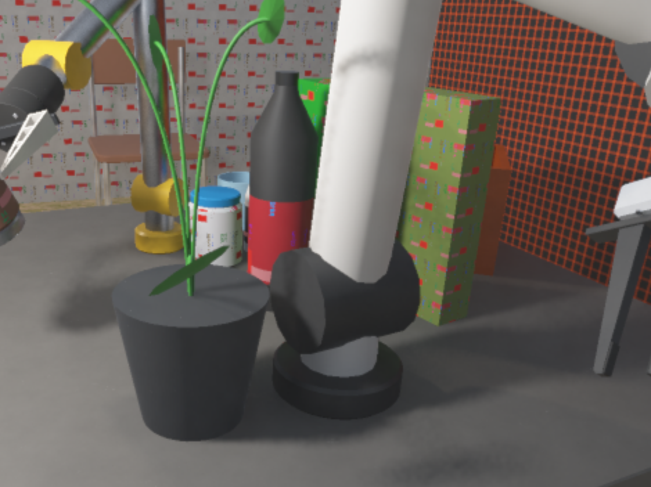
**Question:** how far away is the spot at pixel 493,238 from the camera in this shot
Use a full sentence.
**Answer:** Along the camera's viewing axis, the spot at pixel 493,238 is 1.063 m out.

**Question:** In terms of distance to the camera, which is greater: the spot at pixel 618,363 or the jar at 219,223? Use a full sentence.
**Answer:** Measured from the camera, the farther of the spot at pixel 618,363 and the jar at 219,223 is the jar at 219,223.

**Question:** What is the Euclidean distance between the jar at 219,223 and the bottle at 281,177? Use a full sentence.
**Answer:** The bottle at 281,177 lies at a distance from the jar at 219,223 of about 0.201 m.

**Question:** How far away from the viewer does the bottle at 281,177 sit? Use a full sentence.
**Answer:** From the look of it, the bottle at 281,177 is 0.840 m from the camera.

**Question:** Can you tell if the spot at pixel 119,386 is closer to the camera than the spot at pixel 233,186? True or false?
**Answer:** True

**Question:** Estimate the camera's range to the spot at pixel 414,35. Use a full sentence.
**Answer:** The camera sees the spot at pixel 414,35 at a depth of 0.557 m.

